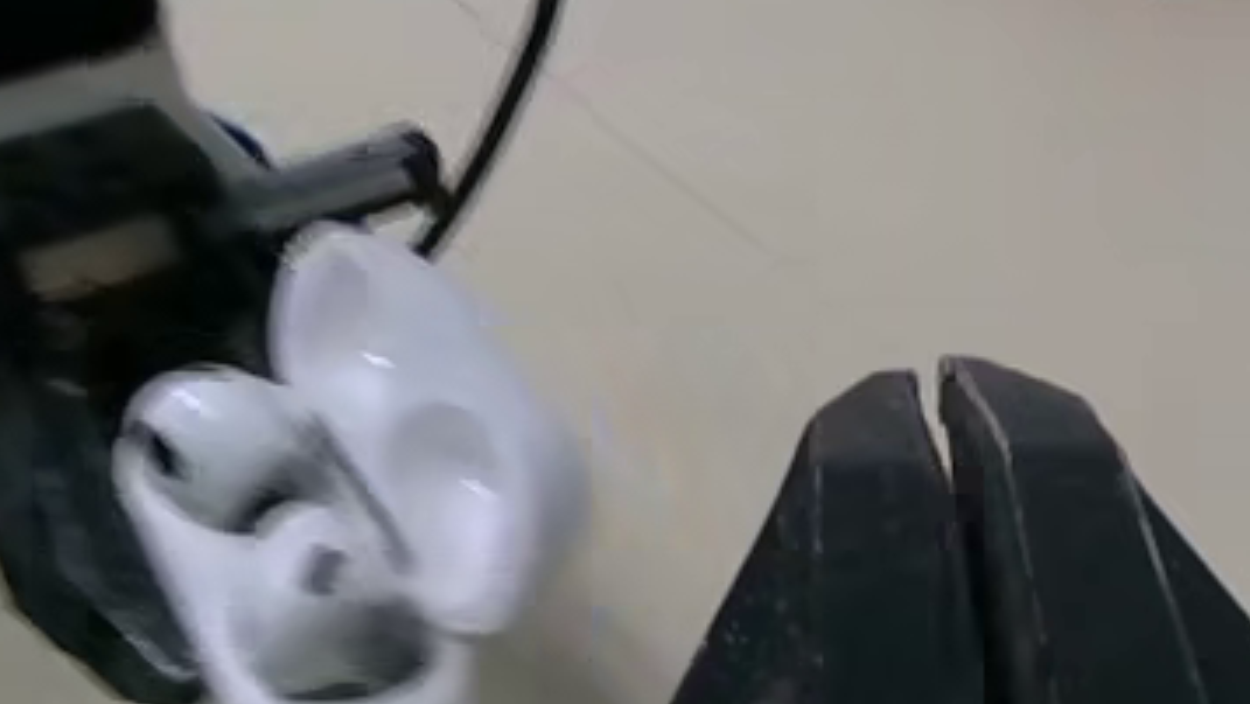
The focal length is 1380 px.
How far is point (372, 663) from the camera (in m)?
0.126
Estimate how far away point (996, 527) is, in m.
0.073
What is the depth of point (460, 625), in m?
0.118
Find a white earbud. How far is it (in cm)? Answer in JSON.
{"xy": [229, 443], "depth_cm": 13.4}
